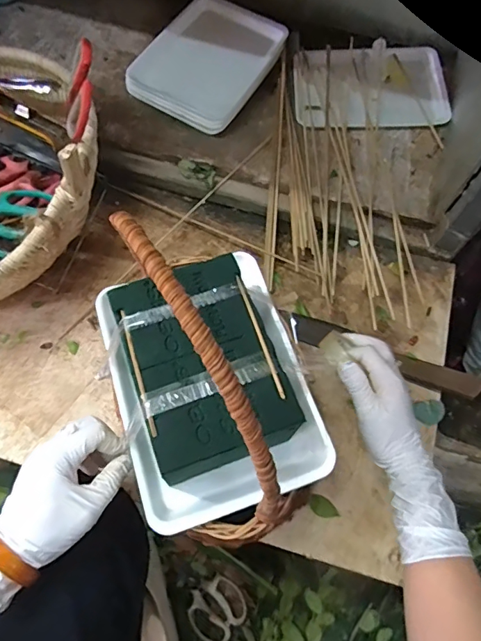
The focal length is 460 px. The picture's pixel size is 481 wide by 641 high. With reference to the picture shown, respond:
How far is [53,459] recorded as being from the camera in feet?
1.178

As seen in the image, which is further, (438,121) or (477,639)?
(438,121)

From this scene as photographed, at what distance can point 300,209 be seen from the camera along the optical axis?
634 mm

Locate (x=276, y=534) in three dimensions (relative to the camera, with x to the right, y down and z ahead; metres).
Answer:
(0.040, 0.235, 0.500)

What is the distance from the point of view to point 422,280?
25.07 inches

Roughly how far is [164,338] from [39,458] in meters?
0.142

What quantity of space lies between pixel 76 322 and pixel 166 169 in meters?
0.263

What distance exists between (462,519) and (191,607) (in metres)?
0.506

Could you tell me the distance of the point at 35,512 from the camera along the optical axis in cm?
34.3

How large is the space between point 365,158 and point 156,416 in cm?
52.3

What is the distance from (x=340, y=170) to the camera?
66.3 cm

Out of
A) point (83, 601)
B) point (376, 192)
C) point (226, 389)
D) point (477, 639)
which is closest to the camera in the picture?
point (226, 389)

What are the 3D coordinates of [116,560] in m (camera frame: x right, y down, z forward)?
(-0.128, 0.248, 0.471)

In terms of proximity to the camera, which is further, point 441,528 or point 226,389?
point 441,528

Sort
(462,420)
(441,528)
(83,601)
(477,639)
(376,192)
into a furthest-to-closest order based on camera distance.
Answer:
(462,420), (376,192), (83,601), (441,528), (477,639)

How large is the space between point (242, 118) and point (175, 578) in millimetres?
795

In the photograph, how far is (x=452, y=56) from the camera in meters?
0.772

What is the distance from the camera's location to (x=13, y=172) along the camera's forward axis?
61.8cm

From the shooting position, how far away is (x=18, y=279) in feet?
1.681

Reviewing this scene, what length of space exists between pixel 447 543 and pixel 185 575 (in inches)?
23.25

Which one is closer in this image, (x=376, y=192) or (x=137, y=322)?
(x=137, y=322)

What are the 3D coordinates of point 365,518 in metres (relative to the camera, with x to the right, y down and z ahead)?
(0.139, 0.220, 0.509)

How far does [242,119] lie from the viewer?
717 millimetres
